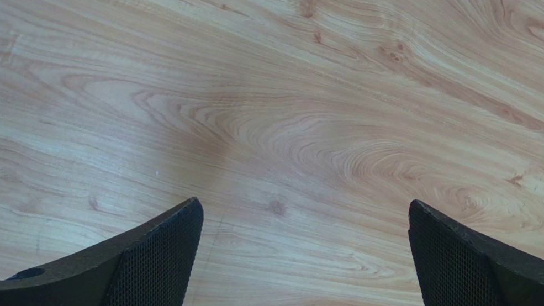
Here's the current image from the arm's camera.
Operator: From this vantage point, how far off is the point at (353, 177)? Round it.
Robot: roughly 31 cm
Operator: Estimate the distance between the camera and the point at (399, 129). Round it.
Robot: roughly 31 cm
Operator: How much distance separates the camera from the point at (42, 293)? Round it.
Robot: roughly 6 cm
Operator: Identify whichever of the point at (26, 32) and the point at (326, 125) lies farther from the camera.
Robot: the point at (326, 125)
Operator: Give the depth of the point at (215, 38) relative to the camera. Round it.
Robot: roughly 27 cm
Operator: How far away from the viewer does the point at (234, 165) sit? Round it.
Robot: roughly 28 cm
